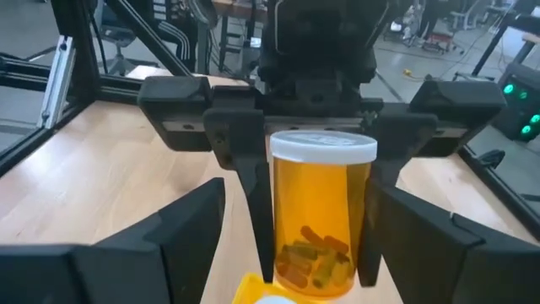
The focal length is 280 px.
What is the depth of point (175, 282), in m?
0.067
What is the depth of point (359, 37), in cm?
12.9
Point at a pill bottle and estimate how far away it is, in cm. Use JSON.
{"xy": [323, 159], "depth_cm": 9.8}
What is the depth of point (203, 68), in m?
1.720
